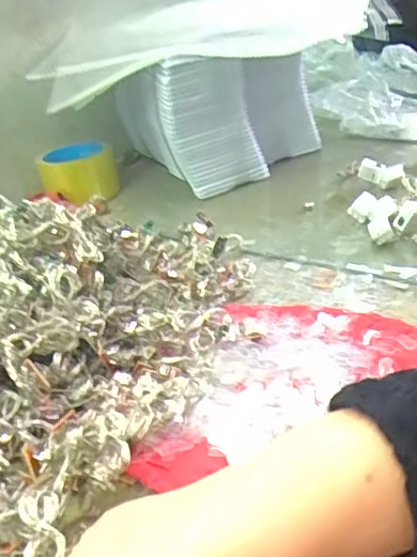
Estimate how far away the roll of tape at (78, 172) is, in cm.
78.9
